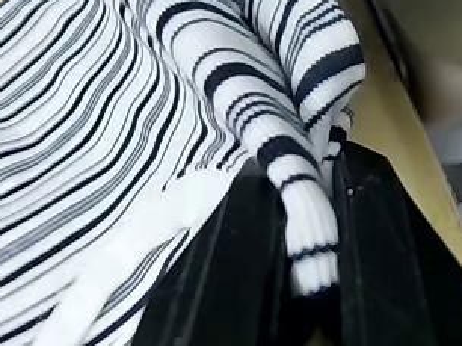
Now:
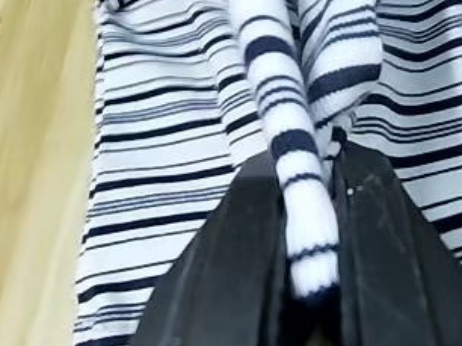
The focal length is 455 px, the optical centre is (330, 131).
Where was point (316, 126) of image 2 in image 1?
moved
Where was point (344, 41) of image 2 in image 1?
moved
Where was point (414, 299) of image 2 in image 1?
on the gripper
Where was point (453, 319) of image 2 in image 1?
on the gripper
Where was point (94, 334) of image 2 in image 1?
out of view
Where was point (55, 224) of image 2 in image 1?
out of view
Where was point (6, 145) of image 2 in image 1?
out of view
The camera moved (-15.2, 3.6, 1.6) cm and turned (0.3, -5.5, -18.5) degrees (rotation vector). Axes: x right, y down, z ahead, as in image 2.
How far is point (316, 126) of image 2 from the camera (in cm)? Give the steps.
In image 1: it moved, so can't triangulate
Depth: about 8.5 cm
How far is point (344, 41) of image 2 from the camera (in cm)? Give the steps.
In image 1: it moved, so can't triangulate
Depth: about 9.1 cm
